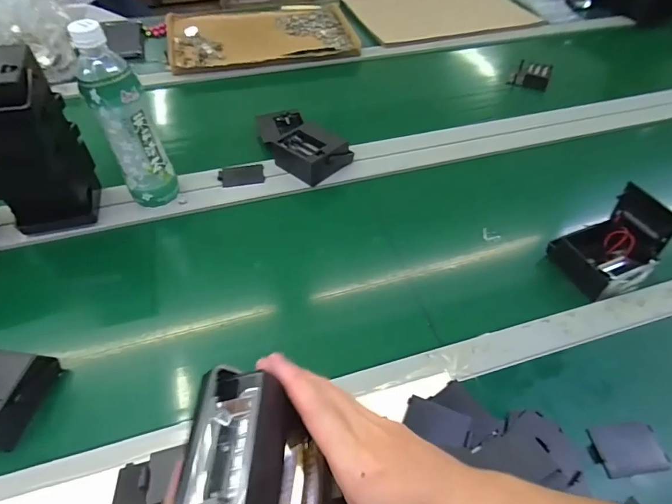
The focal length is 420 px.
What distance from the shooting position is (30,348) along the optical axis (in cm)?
65.9

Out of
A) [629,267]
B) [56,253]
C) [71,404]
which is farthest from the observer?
[56,253]

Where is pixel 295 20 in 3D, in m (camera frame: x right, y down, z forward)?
(-0.094, -0.547, 1.062)

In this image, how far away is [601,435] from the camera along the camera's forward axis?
376 millimetres

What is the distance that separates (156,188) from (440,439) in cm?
47.7

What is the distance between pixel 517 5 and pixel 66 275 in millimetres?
1256

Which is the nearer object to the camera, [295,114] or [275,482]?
[275,482]

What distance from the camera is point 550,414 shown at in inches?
15.37

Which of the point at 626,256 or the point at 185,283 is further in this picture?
the point at 185,283

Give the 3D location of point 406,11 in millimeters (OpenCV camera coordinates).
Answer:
(220, -722, 1335)

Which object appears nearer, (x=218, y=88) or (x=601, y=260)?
(x=601, y=260)

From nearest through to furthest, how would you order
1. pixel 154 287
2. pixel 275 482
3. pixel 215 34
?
pixel 275 482, pixel 154 287, pixel 215 34

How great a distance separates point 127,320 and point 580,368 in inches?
25.98

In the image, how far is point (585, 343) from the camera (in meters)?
0.445

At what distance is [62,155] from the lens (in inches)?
20.44

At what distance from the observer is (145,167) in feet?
1.847

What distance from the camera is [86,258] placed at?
64.7cm

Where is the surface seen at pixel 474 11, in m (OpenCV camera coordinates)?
(0.402, -0.684, 1.254)

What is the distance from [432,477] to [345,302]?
0.386 m

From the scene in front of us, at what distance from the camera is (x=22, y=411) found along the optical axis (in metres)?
0.403

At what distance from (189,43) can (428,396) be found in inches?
35.80

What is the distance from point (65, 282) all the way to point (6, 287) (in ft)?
0.226

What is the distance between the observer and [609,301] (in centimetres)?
50.0
